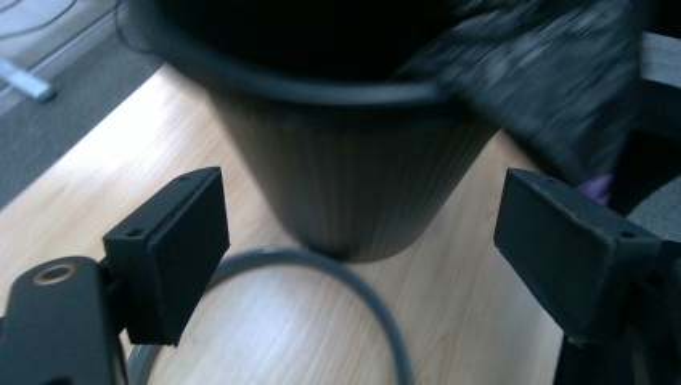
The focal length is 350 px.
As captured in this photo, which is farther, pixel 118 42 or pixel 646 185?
pixel 118 42

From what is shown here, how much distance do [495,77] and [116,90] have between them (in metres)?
1.60

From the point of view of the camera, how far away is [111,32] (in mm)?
1553

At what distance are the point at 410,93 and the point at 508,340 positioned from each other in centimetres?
28.9

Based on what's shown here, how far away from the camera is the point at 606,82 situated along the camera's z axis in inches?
5.83

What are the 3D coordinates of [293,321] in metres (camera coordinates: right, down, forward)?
(-0.046, 0.127, 0.341)

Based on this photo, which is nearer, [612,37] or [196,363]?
[612,37]

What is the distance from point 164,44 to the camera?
15.5cm

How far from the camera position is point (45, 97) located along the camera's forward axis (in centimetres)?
134.3

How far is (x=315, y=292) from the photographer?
1.163ft

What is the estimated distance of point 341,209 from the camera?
0.814 feet

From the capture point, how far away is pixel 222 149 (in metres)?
0.44

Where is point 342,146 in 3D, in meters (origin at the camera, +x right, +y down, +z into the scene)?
(0.001, -0.023, 0.176)

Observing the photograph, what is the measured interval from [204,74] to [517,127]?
0.446 feet

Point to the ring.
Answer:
(354, 281)

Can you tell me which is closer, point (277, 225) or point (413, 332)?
point (413, 332)

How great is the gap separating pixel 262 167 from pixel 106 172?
1.014 feet

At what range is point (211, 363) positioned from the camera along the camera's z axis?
0.33 metres
